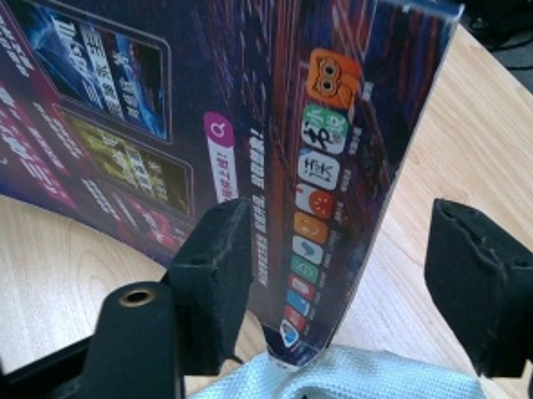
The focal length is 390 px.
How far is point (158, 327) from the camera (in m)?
0.06
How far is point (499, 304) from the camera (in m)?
0.07
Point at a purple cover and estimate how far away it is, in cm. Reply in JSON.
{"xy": [141, 111], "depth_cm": 15.2}
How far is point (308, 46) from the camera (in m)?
0.10
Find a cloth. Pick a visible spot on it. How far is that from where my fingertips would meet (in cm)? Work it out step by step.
Where the fingertips would meet: pixel (339, 246), depth ≈ 11.2 cm
Cloth: pixel (360, 392), depth ≈ 21.5 cm
Forward = object depth - fingertip depth = 21.5 - 11.2 = 10.3 cm
Right of the fingertips ≈ 2.0 cm
Down from the fingertips ≈ 8.8 cm
Straight-line distance = sqrt(forward^2 + right^2 + down^2) = sqrt(10.3^2 + 2.0^2 + 8.8^2) = 13.7 cm
